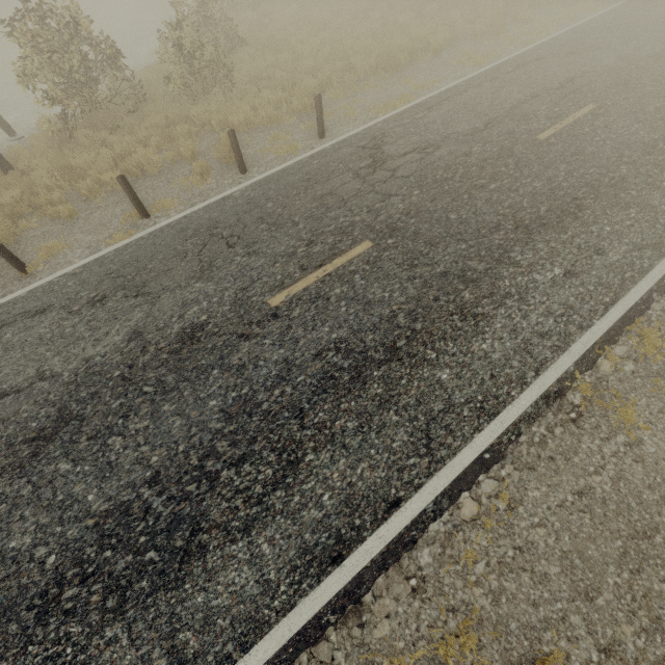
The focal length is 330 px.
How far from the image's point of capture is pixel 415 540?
3.81 meters

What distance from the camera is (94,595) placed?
3598 mm

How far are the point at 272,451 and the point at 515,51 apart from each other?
578 inches

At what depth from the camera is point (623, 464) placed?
13.5 ft

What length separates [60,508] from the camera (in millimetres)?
4082

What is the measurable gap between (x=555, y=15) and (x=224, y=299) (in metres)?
17.2

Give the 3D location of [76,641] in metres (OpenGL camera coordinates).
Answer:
(-2.62, -3.17, -3.41)

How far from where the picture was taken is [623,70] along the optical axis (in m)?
9.25

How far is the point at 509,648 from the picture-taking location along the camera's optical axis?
10.8 ft

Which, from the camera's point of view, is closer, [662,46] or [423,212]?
[423,212]

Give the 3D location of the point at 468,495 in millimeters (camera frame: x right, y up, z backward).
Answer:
(1639, -1966, -4020)

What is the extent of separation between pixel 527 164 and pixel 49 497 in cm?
1009

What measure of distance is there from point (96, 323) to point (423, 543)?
6.02 metres

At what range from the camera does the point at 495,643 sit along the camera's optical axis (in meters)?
3.32

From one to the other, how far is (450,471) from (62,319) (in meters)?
6.73

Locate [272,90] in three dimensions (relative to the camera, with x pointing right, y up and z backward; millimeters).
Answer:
(-1956, 7907, -10883)

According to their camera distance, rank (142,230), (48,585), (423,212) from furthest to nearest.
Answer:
(142,230), (423,212), (48,585)

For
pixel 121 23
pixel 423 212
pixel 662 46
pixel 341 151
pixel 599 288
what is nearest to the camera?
pixel 599 288

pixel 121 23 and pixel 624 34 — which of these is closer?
pixel 624 34

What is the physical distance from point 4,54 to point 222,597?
2782 cm

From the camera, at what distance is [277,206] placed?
717 centimetres

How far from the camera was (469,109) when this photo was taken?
881cm

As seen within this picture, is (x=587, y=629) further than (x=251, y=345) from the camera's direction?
No
